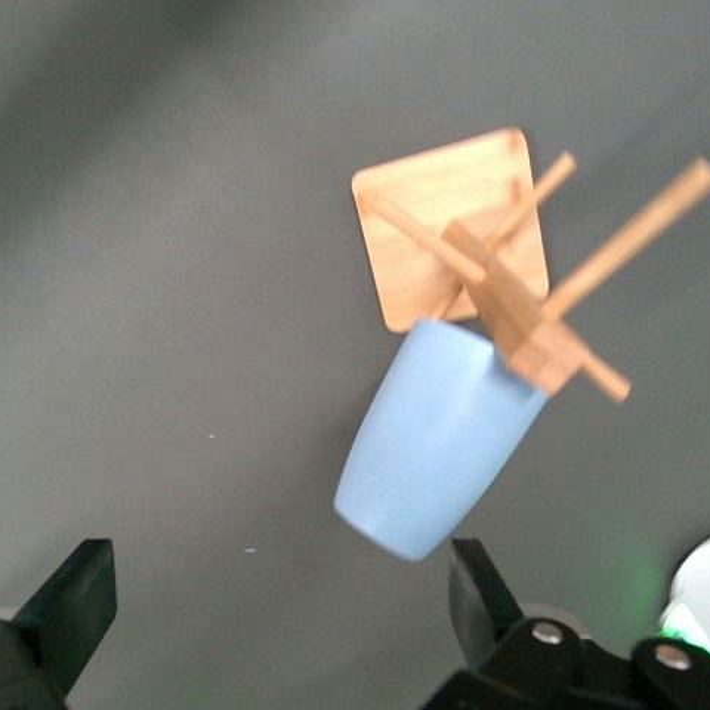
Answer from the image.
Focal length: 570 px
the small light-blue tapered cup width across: 2.7 inches
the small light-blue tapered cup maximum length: 4.2 inches
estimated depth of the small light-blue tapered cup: 10.4 inches
